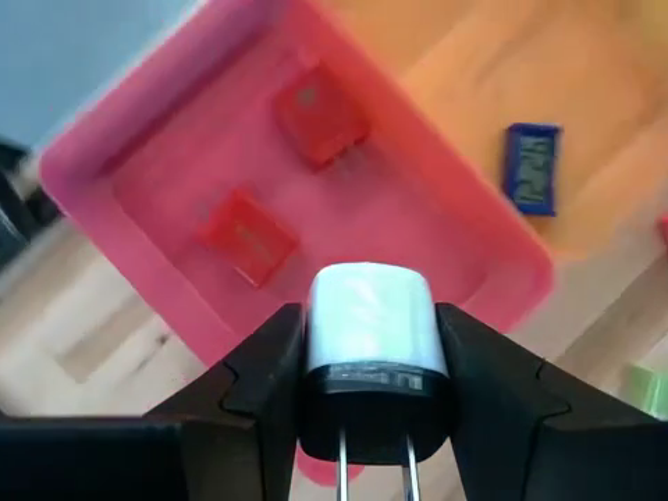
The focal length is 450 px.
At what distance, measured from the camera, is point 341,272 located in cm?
9.9

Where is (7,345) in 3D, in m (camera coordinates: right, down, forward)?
(-0.225, 0.066, 0.302)

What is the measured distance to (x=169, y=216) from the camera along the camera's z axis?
1.010 ft

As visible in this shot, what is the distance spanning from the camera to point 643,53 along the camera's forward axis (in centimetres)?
32.9

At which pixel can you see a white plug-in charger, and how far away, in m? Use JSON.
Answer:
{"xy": [372, 334], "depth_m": 0.086}

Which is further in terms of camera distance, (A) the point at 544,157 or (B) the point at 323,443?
(A) the point at 544,157

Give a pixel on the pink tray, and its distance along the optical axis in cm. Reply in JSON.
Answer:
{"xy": [146, 132], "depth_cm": 30.3}

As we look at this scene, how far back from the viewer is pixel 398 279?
9.7cm

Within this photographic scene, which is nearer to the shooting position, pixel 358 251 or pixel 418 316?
pixel 418 316

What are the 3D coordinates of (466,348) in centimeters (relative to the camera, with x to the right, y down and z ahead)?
(2.4, 1.8, 8.2)

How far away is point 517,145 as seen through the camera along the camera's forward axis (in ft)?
1.012

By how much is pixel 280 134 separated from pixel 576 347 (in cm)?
25.9

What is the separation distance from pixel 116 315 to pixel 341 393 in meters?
0.274

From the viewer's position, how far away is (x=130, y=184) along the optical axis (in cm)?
30.5

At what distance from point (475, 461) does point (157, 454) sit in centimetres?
6.3

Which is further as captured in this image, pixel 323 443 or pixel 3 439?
pixel 323 443

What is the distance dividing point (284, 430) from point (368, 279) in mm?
35

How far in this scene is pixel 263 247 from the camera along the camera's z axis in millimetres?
285

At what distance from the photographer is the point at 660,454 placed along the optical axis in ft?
0.135
